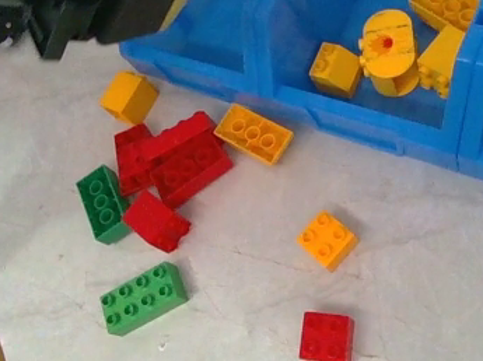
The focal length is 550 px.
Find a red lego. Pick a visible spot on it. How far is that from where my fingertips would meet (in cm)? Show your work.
Where the fingertips would meet: at (273, 351), depth ≈ 9.3 cm
Red lego: at (325, 342), depth ≈ 36.7 cm
Forward = object depth - fingertip depth = 36.7 - 9.3 = 27.4 cm
Right of the fingertips ≈ 3.9 cm
Down from the fingertips ≈ 9.7 cm
Distance = sqrt(forward^2 + right^2 + down^2) = sqrt(27.4^2 + 3.9^2 + 9.7^2) = 29.3 cm
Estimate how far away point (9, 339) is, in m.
0.475
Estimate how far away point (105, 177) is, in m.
0.490
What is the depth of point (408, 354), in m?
0.364
